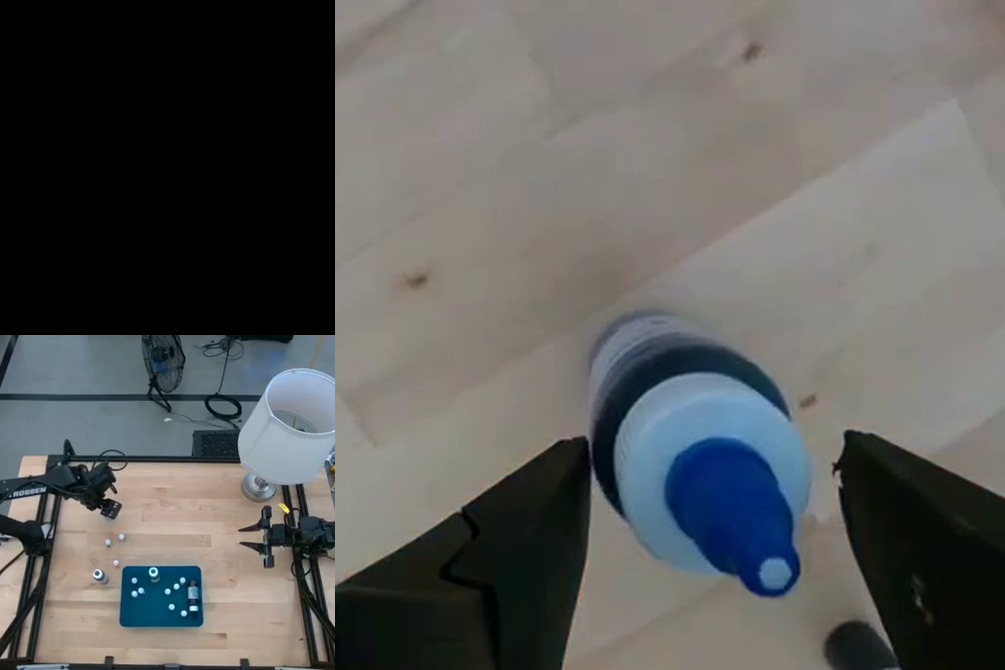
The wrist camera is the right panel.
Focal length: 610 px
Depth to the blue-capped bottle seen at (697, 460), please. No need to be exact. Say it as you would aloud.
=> eight centimetres
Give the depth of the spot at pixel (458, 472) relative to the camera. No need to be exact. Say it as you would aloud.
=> seventeen centimetres
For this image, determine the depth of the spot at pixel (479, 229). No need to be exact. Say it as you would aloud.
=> seventeen centimetres
